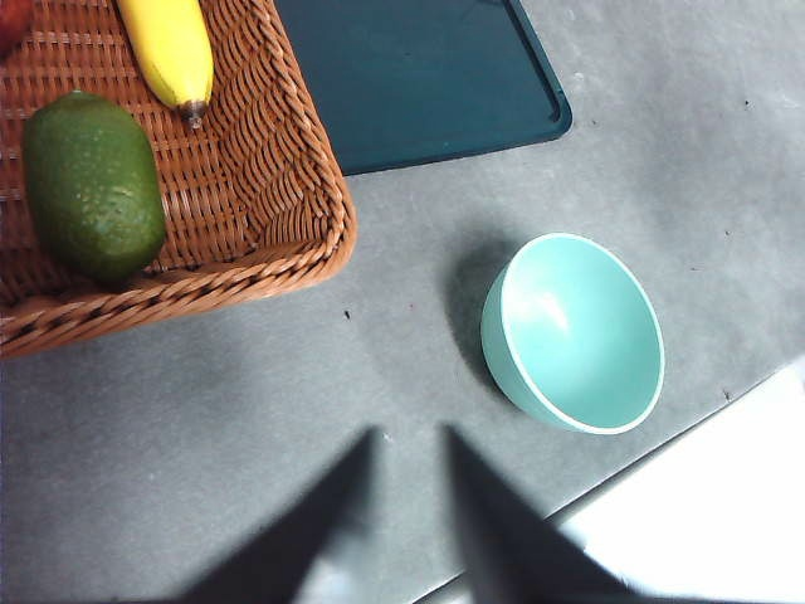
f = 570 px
Sweeping your eyes right to left across the picture, which one do you see second, the red apple at pixel (x=18, y=28) or the banana at pixel (x=166, y=30)? -> the red apple
Sliding a ruler held flat across the picture from its top edge downward, which of the avocado at pixel (x=88, y=157) or the red apple at pixel (x=18, y=28) does the ruler reach first? -> the red apple
Moving the avocado at pixel (x=88, y=157) away from the photo's centre by pulling: which side is the puller on, left or right? -> left
Bucketing x into two bins where bin 0 is the left half, which does the banana at pixel (x=166, y=30) fall in, column 1 or column 0? -> column 0
If someone viewed this photo upside down, would the avocado at pixel (x=88, y=157) look lower than the red apple at pixel (x=18, y=28) to them? -> no
